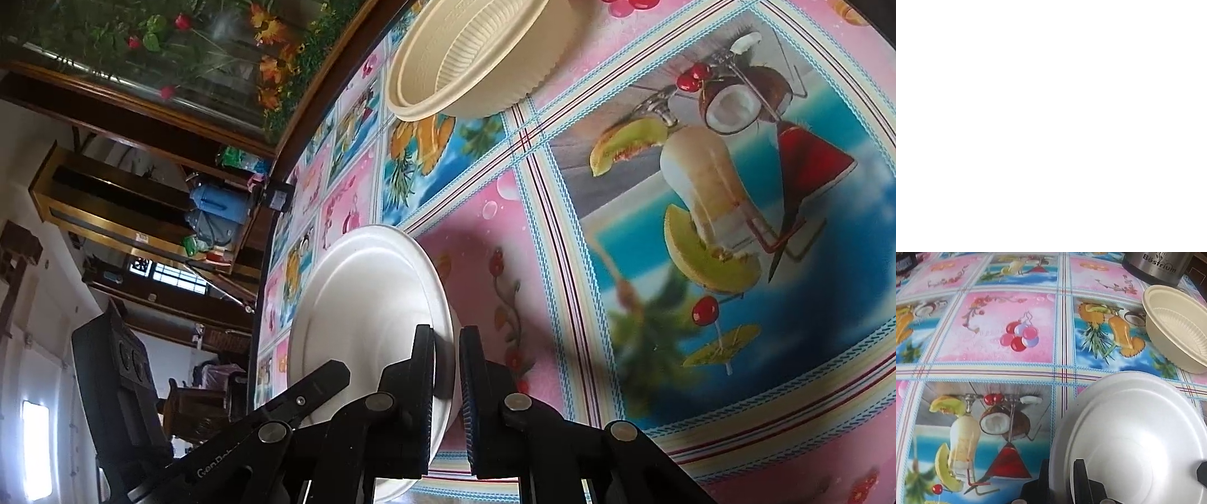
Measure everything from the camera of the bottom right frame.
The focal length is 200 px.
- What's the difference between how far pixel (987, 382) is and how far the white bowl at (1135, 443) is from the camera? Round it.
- 0.04 m.
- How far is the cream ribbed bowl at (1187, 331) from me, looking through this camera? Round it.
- 0.25 m.
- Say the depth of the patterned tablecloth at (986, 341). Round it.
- 0.20 m.
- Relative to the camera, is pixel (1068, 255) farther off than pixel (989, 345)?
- Yep.
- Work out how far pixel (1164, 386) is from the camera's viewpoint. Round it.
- 0.13 m.
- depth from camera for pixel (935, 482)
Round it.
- 0.12 m.
